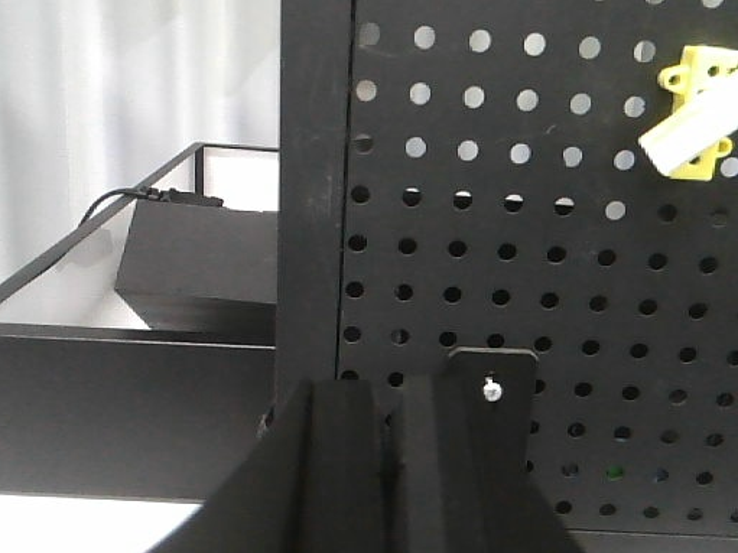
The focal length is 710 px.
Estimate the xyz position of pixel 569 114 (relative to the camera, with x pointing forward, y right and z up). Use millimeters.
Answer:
(210, 60, 48)

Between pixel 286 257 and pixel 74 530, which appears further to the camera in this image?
pixel 74 530

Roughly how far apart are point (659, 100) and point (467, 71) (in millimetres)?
58

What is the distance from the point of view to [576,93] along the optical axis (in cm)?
20.7

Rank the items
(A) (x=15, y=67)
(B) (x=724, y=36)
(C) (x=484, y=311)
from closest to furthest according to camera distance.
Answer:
(B) (x=724, y=36) → (C) (x=484, y=311) → (A) (x=15, y=67)

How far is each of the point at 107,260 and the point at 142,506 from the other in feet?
0.558

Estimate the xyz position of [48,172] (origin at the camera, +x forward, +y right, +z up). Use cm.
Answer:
(98.4, -43.8, 14.3)

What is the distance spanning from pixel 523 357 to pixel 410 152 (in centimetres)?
7.8

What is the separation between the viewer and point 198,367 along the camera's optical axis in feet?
0.910

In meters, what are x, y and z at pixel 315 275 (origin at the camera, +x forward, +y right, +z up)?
(0.228, -0.017, 0.000)

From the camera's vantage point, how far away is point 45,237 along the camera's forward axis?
3.284ft

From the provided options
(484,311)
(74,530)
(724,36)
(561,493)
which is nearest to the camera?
(724,36)

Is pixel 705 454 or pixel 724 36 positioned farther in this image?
pixel 705 454

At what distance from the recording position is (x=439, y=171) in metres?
0.217

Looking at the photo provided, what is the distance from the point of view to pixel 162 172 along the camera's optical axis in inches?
22.41

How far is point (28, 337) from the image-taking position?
274 mm

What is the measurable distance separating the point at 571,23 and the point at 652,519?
6.93 inches

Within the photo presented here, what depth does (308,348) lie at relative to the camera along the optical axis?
238 mm

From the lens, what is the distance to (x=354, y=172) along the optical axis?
0.713 feet

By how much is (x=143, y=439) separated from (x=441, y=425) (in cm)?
22.2

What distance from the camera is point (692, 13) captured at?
0.650 ft

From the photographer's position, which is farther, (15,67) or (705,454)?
(15,67)

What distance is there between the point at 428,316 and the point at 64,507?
0.174 metres
